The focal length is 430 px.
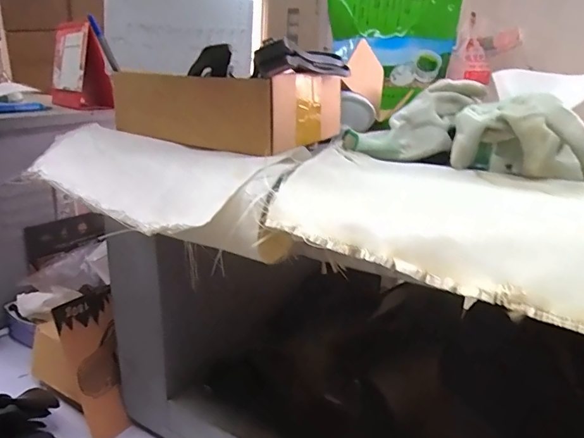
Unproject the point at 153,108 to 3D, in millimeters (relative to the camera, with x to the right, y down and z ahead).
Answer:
(-170, -136, 526)

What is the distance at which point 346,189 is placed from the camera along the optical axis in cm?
35.1

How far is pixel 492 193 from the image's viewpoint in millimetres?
330

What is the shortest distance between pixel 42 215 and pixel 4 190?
0.317ft

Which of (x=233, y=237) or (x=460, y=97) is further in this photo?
(x=460, y=97)

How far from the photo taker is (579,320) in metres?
0.242

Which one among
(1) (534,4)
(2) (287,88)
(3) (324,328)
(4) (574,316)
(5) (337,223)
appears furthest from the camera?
(1) (534,4)

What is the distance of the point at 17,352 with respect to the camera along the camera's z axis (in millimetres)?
863

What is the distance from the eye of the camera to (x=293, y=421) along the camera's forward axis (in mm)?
562

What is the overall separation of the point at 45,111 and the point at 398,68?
73.7 centimetres

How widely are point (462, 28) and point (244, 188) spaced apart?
1.970m

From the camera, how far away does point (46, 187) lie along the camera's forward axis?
0.871m

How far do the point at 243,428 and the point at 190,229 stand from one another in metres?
0.325

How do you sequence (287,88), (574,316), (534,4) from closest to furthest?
(574,316)
(287,88)
(534,4)

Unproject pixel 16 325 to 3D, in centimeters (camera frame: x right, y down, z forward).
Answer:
(-55.9, 21.6, 87.1)

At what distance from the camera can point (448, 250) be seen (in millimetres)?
284

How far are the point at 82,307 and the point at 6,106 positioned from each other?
513mm

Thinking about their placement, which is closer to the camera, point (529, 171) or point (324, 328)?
point (529, 171)

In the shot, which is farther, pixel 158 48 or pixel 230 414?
pixel 158 48

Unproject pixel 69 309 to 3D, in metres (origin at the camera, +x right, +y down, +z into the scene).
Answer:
(-0.314, 0.128, 0.606)

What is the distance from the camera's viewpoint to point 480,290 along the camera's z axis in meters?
0.266

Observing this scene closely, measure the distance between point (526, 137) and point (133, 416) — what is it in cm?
62.6

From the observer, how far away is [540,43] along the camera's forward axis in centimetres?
199.1
